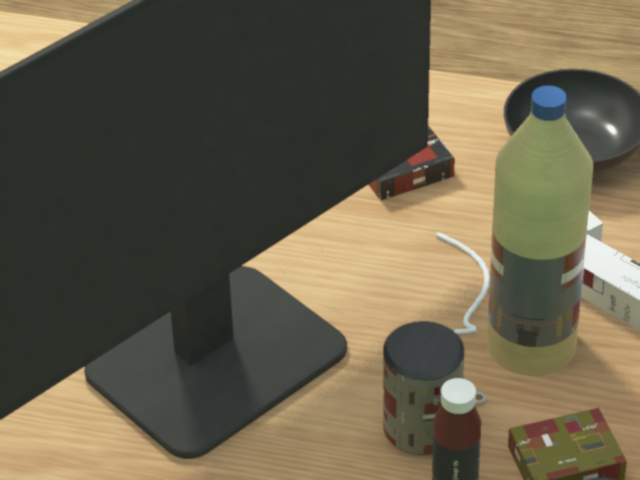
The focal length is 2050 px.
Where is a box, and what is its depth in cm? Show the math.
Position in the image: (567, 448)
Edge pixels: (508, 444), (617, 444)
Span in the image = 617 - 508 = 109 px
Physical span ≈ 10.0 cm
Depth = focal length * physical span / span in the image = 2050 * 10.0 / 109 = 188.1 cm
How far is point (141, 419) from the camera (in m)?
1.936
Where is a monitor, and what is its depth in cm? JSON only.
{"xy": [189, 195], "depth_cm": 183.3}
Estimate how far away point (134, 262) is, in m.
1.826
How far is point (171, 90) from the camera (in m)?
1.743
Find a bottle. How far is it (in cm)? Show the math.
Position in the image: (456, 433)
Edge pixels: (433, 429), (480, 429)
Span in the image = 480 - 433 = 47 px
Physical span ≈ 4.1 cm
Depth = focal length * physical span / span in the image = 2050 * 4.1 / 47 = 178.8 cm
